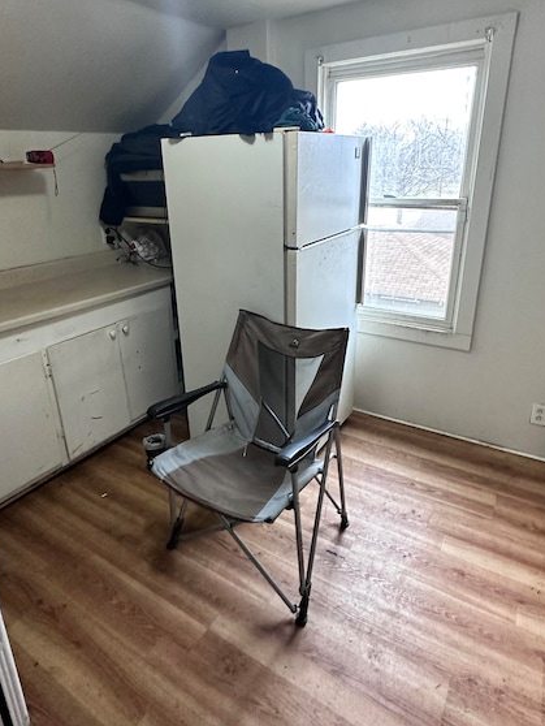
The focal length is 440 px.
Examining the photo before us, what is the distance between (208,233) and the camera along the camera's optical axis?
1.92m

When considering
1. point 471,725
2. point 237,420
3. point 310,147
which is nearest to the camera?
point 471,725

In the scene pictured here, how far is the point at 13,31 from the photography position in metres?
1.77

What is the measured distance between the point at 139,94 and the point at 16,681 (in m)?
2.83

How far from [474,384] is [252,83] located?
1.85 meters

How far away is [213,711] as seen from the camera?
1.39 metres

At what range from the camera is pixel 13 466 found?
202 centimetres

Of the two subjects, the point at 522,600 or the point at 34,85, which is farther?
the point at 34,85

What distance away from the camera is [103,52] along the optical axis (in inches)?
83.4

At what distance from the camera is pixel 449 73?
2.01 metres

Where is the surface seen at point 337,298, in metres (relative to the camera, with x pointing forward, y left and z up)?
(2.20, -0.32, 0.33)

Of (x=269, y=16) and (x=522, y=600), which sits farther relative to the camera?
(x=269, y=16)

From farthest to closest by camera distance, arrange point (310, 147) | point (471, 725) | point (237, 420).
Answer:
point (237, 420) → point (310, 147) → point (471, 725)

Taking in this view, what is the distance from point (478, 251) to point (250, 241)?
116cm

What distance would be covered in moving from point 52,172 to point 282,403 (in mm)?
1997

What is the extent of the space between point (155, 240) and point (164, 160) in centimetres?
111

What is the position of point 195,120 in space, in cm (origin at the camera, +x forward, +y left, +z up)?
(193, 35, 112)

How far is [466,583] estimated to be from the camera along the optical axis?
176 cm

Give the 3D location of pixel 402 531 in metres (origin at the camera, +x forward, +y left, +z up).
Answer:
(1.99, -0.55, -0.70)

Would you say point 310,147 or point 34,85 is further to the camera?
point 34,85

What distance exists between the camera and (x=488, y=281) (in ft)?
7.23

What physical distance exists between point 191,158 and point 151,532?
1.63 m

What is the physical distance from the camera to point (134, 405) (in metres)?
2.57
